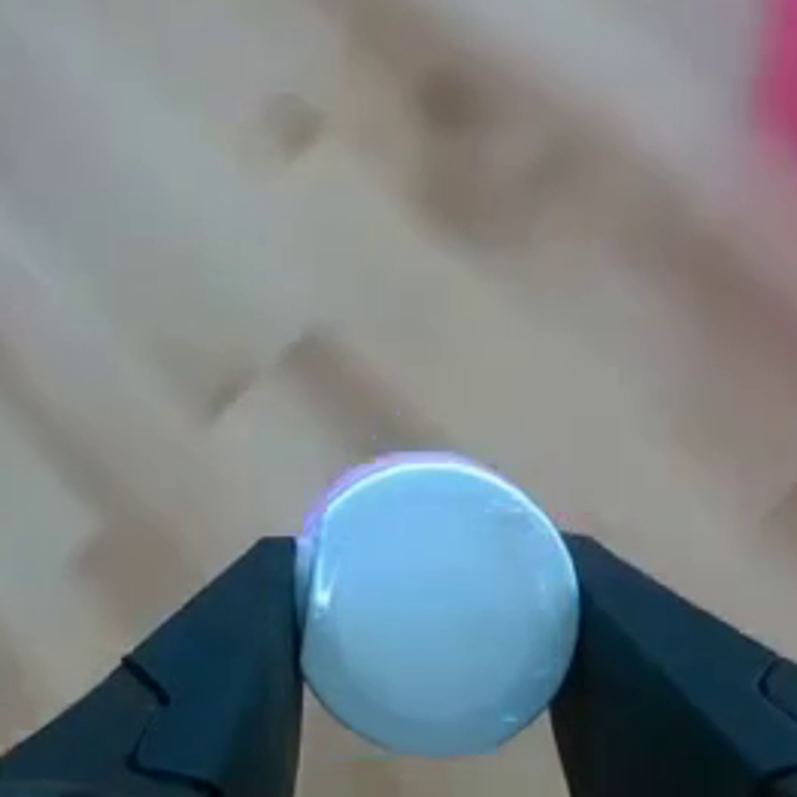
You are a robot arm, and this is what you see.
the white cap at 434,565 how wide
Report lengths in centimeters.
Approx. 2.6 centimeters.
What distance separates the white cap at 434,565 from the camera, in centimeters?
Approx. 9.0 centimeters.
